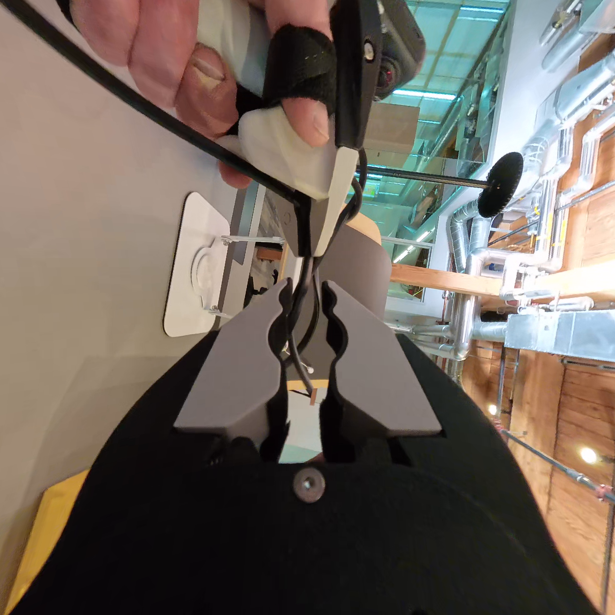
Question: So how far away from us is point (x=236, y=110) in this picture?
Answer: 13.1 centimeters

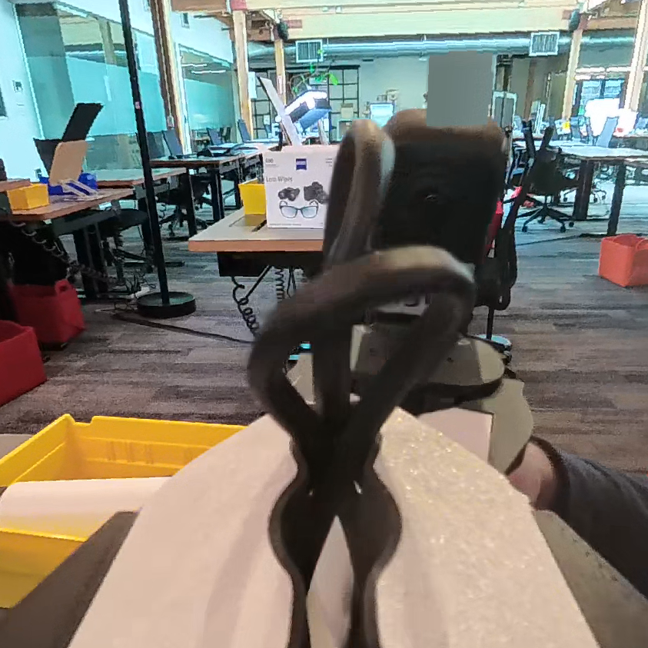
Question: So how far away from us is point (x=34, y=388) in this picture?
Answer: 292.2 centimeters

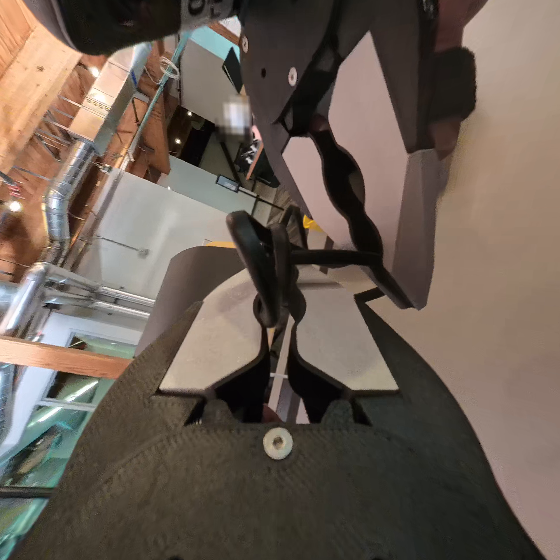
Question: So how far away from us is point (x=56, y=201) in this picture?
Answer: 267.4 centimeters

